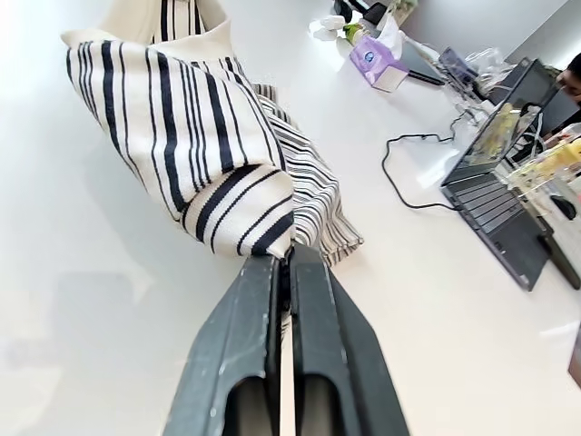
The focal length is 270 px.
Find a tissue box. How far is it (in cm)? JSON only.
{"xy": [382, 70], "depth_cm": 63.1}
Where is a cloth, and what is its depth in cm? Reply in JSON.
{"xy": [206, 138], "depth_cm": 11.4}
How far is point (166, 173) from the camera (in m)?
0.11
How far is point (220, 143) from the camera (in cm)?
11.2
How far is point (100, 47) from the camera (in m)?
0.12
